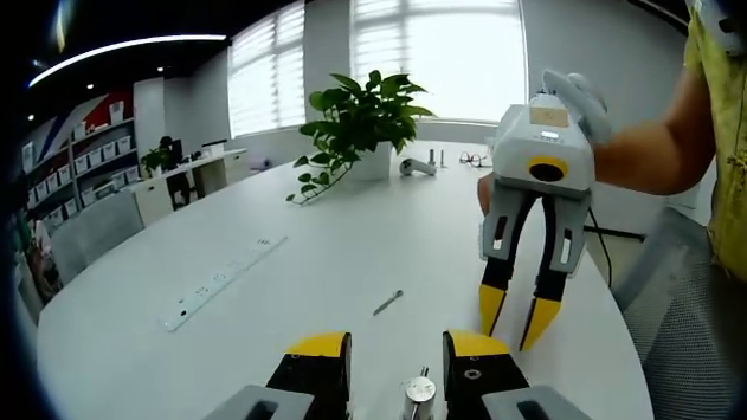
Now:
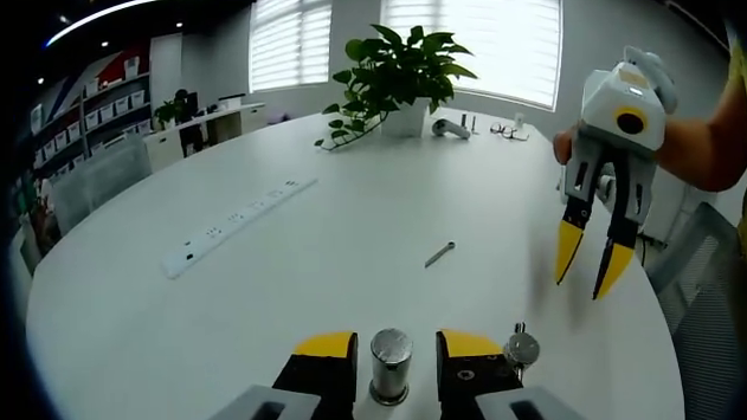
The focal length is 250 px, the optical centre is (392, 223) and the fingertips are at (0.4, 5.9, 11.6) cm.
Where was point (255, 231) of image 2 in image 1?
[238, 287]
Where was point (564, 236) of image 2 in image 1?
[484, 299]
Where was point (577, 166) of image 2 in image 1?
[494, 222]
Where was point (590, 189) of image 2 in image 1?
[511, 245]
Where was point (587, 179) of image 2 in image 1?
[507, 234]
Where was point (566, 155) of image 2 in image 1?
[486, 208]
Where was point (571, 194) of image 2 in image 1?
[489, 255]
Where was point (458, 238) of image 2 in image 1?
[415, 282]
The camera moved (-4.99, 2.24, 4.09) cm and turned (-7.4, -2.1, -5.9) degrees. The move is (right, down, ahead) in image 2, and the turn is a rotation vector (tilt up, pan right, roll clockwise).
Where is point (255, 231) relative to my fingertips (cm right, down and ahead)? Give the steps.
In image 1: (238, 287)
Lens distortion: too large to triangulate
Depth ~ 28.4 cm
Right of the camera ~ -17.5 cm
Down from the camera ~ 1.0 cm
Offset = (right, down, depth) - fingertips = (-17.5, 1.0, 28.4) - (0.4, 5.9, 11.6) = (-17.9, -4.9, 16.8) cm
Between the fingers? no
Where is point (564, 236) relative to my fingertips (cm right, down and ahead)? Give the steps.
In image 1: (484, 299)
Lens distortion: too large to triangulate
Depth ~ 16.0 cm
Right of the camera ~ 13.2 cm
Down from the camera ~ 1.0 cm
Offset = (right, down, depth) - fingertips = (13.2, 1.0, 16.0) - (0.4, 5.9, 11.6) = (12.8, -4.9, 4.4) cm
Between the fingers? no
